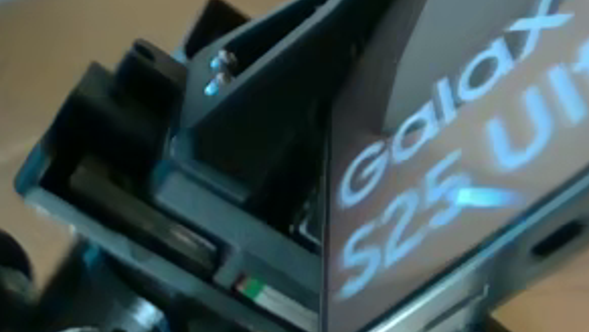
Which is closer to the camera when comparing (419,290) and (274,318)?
(419,290)

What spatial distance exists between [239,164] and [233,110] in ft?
0.038

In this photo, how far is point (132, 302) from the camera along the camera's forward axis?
0.515ft

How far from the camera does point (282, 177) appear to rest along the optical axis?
0.475 feet

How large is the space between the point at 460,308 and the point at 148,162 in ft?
0.283

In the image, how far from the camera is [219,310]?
0.149 metres

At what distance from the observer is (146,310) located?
0.157 metres

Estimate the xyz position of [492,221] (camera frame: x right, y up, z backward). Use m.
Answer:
(0.023, -0.007, -0.079)

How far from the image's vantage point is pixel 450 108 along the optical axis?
9.9 cm

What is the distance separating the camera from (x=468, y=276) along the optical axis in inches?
3.11

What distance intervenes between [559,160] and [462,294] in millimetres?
20

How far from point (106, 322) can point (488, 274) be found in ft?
0.354

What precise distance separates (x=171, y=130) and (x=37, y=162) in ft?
0.097

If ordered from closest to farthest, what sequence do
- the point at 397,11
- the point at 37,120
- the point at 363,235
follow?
the point at 363,235, the point at 397,11, the point at 37,120

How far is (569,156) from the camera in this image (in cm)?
7.4

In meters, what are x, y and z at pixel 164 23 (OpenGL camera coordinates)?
(-0.160, 0.175, -0.794)

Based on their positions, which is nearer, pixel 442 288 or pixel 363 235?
pixel 442 288

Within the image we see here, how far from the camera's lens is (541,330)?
0.726m

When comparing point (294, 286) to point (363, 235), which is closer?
point (363, 235)

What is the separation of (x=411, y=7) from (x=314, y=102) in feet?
0.093

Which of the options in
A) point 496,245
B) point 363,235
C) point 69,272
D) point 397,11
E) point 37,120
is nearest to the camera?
point 496,245

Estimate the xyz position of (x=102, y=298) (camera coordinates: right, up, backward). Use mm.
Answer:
(-47, -32, -159)

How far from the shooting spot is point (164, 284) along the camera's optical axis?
0.153 meters
